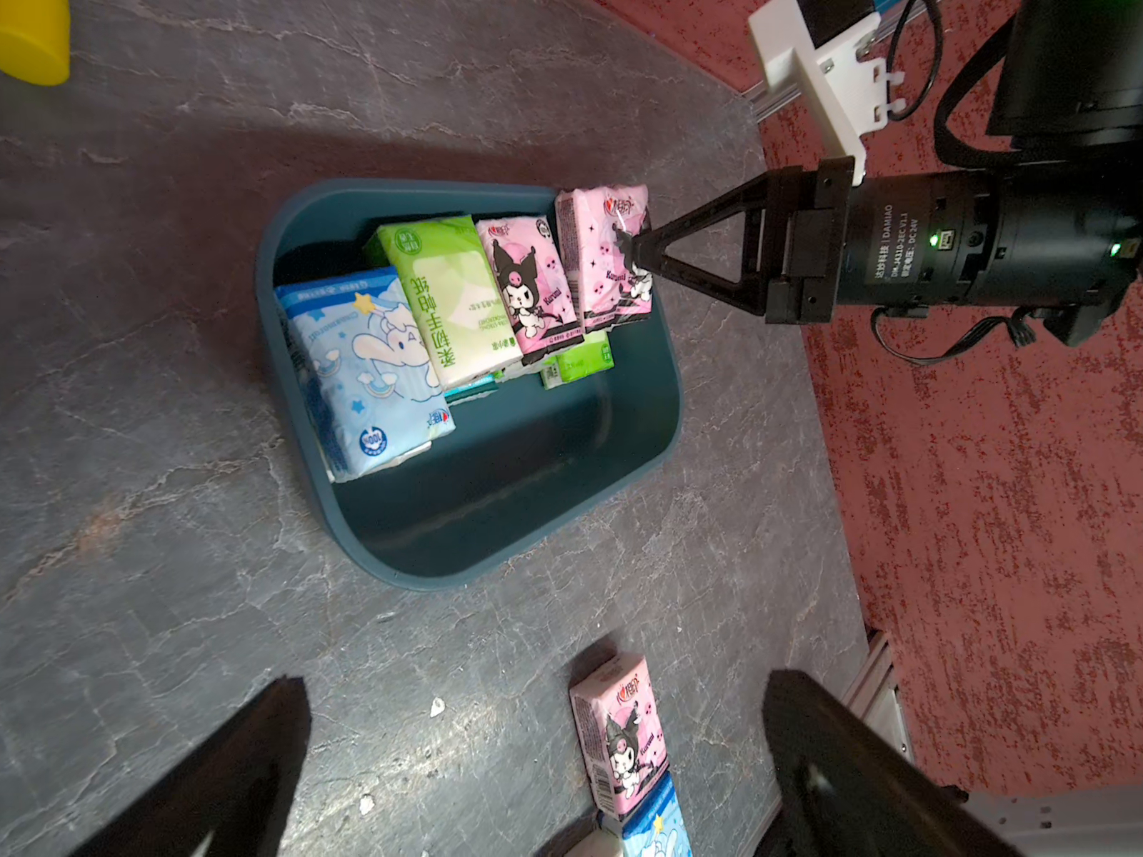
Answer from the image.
1. Would the left-right distance between the light green pack at (x=436, y=254) and the pink pack at (x=612, y=698) start shrinking if the light green pack at (x=436, y=254) rolled toward the left of the picture?
[1] no
[2] yes
[1] no
2. For the blue pack at (x=360, y=355) to have a smaller x coordinate than the pink pack at (x=612, y=698), which way must the x-axis increase across the image: left or right?
[1] right
[2] left
[1] right
